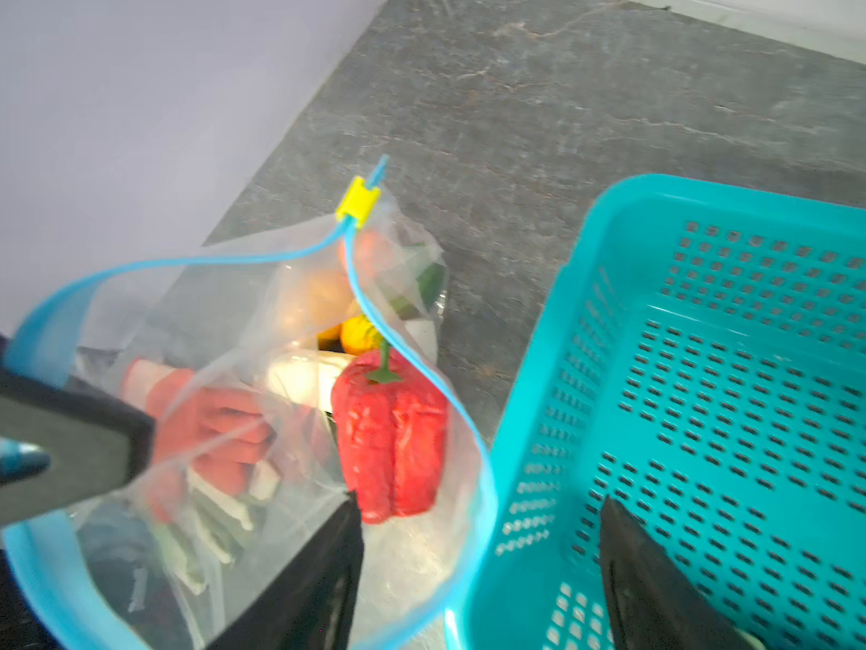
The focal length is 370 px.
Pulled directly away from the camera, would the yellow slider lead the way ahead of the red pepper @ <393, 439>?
no

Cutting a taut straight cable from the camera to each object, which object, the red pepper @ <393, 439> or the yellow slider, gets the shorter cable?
the yellow slider

